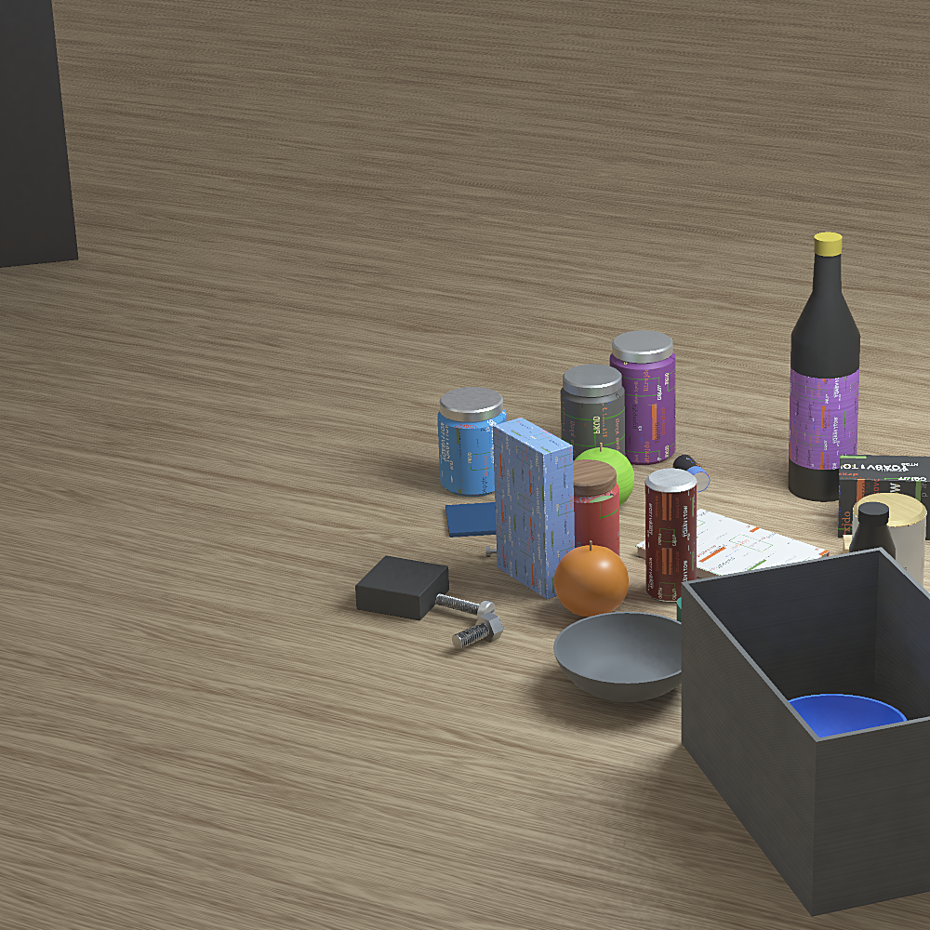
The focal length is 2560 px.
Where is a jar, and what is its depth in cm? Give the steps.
Location: (469, 439)
Opposite edges: (471, 387), (471, 496)
Apparent size = 496 - 387 = 109 px
True size ≈ 12.4 cm
Depth = focal length × true size / apparent size = 2560 × 12.4 / 109 = 291.2 cm
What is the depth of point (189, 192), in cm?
393.4
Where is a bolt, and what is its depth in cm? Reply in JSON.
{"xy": [465, 605], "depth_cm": 263.8}
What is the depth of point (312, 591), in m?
2.71
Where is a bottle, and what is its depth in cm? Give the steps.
Location: (823, 380)
Opposite edges: (822, 501), (827, 233)
Apparent size = √((827 - 822)² + (501 - 233)²) = 268 px
True size ≈ 30.7 cm
Depth = focal length × true size / apparent size = 2560 × 30.7 / 268 = 293.3 cm
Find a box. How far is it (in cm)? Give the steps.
Location: (402, 588)
Opposite edges: (360, 580), (443, 595)
Apparent size = √((443 - 360)² + (595 - 580)²) = 84 px
True size ≈ 8.9 cm
Depth = focal length × true size / apparent size = 2560 × 8.9 / 84 = 271.2 cm
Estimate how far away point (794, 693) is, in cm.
241.4
